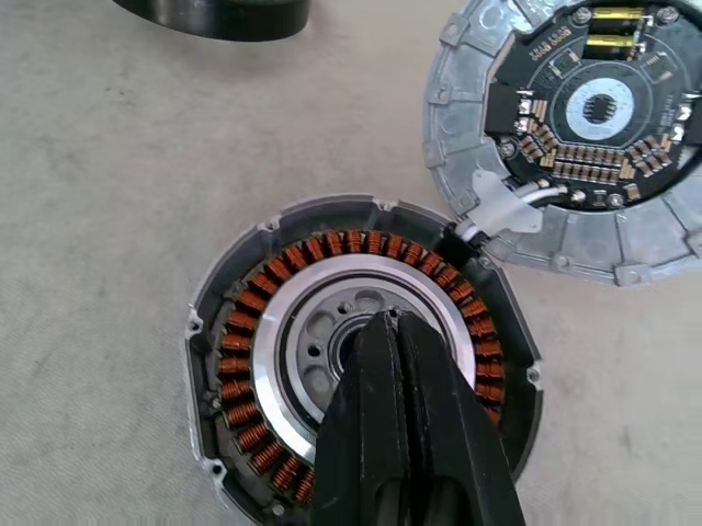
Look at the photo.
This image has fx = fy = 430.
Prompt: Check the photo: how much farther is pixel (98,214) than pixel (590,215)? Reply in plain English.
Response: Just about 3 cm.

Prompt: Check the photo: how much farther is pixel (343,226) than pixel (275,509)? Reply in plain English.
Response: Just about 3 cm.

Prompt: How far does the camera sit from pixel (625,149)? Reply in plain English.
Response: I'd say 11 cm.

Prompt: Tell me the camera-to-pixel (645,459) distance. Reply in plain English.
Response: That's 14 cm.

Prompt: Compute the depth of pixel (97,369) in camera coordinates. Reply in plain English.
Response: 12 cm, roughly.

